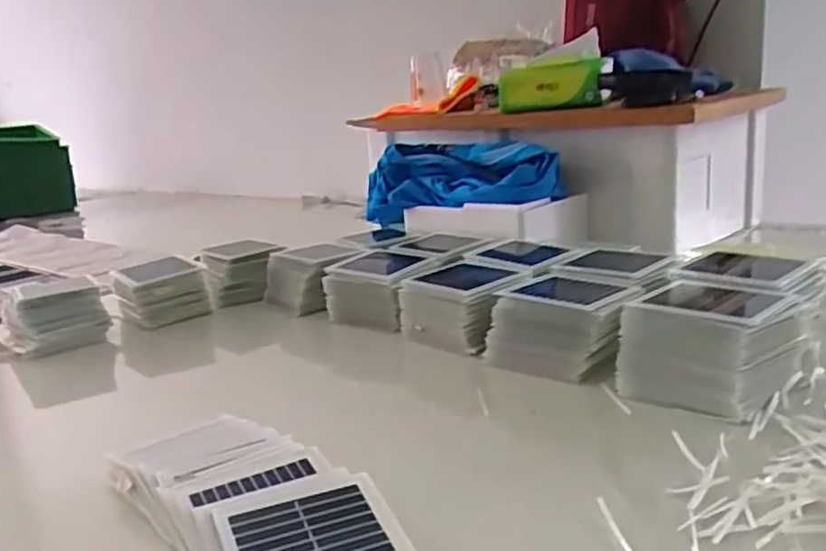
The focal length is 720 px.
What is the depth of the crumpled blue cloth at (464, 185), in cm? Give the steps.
Endpoints: (368, 189), (560, 158)
Real span ~ 27.6 cm
Span in the image = sqrt((560 - 368)**2 + (189 - 158)**2) = 194 px
Depth = focal length * real span / span in the image = 720 * 27.6 / 194 = 102.4 cm
